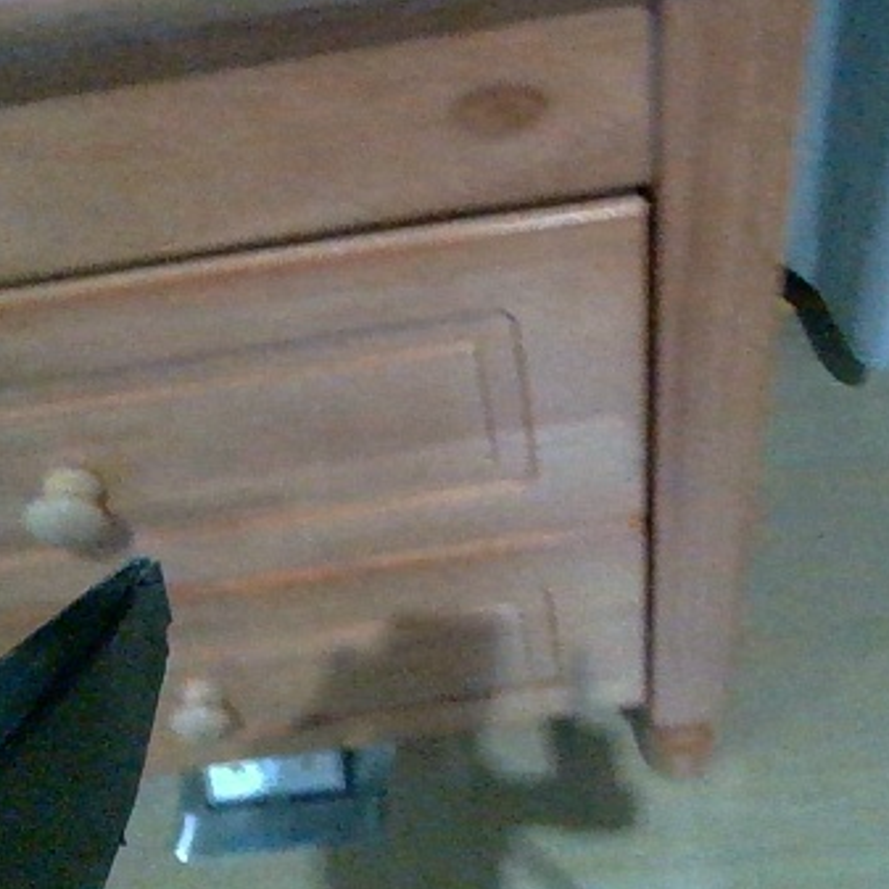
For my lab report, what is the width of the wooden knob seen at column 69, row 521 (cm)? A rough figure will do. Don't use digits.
Three centimetres

